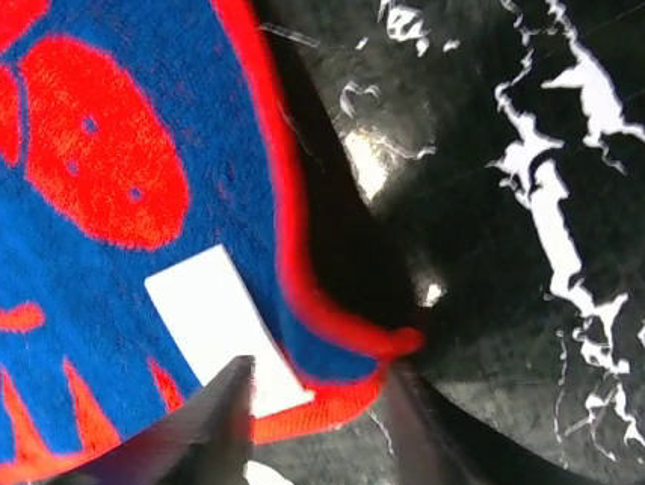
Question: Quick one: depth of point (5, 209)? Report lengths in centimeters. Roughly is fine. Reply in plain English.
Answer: The estimated depth of point (5, 209) from the camera is 18 centimeters.

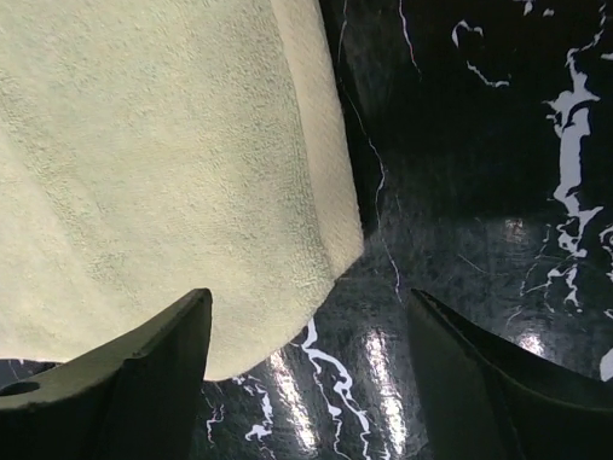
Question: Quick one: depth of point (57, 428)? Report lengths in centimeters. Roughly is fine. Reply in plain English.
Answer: The estimated depth of point (57, 428) from the camera is 6 centimeters.

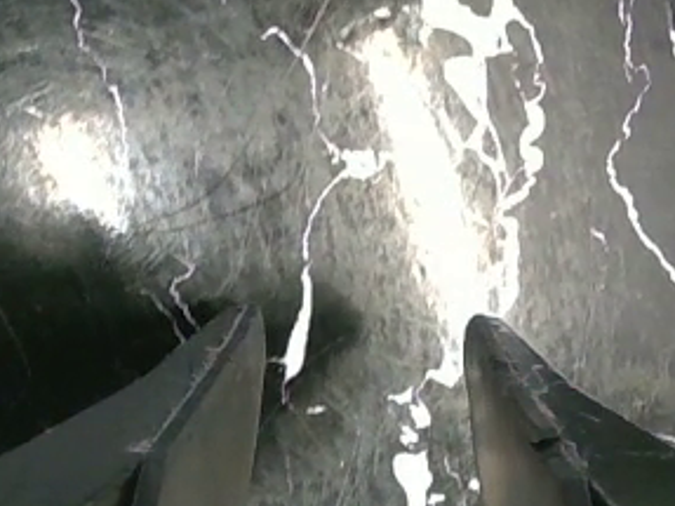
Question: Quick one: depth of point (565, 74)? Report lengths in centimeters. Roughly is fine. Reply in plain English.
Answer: The estimated depth of point (565, 74) from the camera is 18 centimeters.

